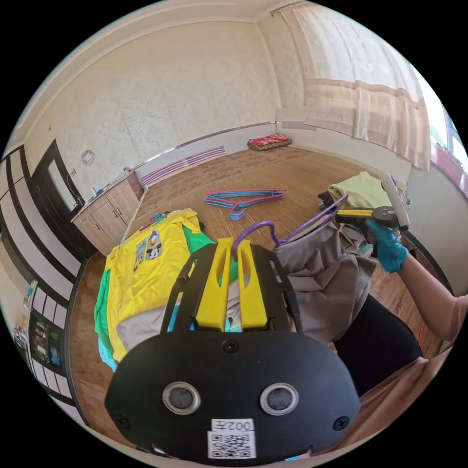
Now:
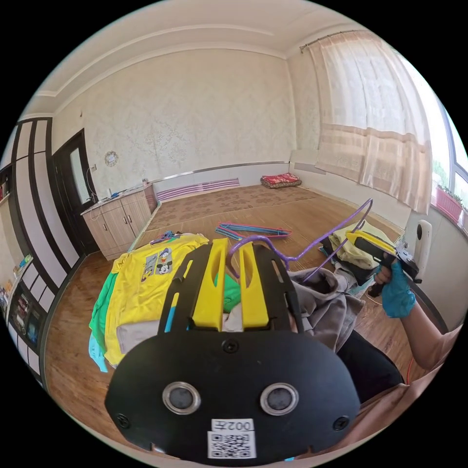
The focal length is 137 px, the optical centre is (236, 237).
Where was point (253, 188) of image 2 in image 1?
[241, 153]
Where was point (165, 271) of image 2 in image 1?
[155, 255]
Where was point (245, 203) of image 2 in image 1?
[234, 169]
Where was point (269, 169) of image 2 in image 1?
[255, 131]
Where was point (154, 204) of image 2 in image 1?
[140, 190]
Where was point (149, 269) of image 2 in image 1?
[140, 256]
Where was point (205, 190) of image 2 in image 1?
[190, 164]
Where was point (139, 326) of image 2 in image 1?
[135, 319]
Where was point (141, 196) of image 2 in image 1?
[125, 185]
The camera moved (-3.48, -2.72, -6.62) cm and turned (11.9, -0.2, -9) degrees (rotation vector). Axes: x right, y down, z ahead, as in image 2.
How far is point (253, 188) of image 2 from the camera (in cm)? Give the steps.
In image 1: (241, 153)
Lens distortion: too large to triangulate
Depth ~ 195.7 cm
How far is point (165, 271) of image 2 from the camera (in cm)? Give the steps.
In image 1: (155, 255)
Lens distortion: too large to triangulate
Depth ~ 57.3 cm
